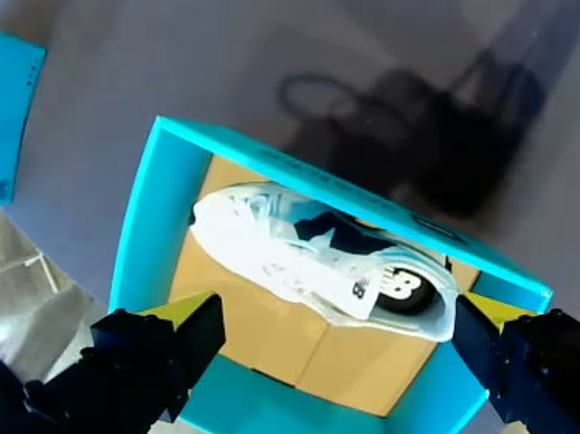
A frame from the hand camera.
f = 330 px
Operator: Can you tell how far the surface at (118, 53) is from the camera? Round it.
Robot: 39 cm.
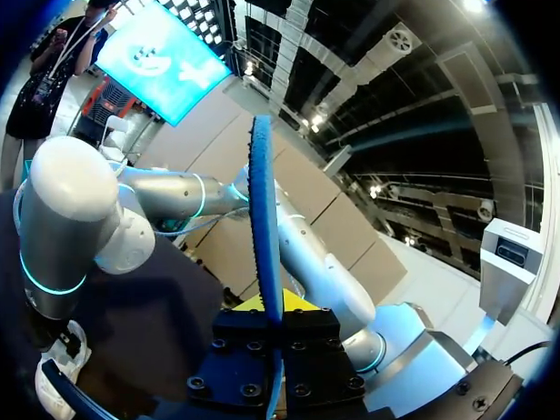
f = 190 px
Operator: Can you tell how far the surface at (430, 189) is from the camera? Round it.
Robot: 534 cm.
